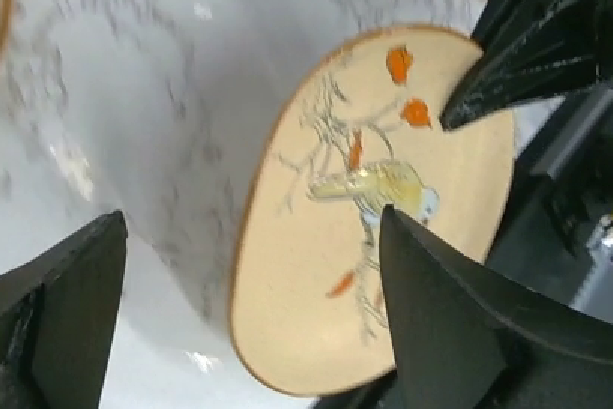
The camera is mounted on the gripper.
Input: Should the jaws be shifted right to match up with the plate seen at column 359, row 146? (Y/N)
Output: Y
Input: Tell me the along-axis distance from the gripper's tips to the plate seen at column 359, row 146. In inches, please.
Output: Approx. 4.2 inches.
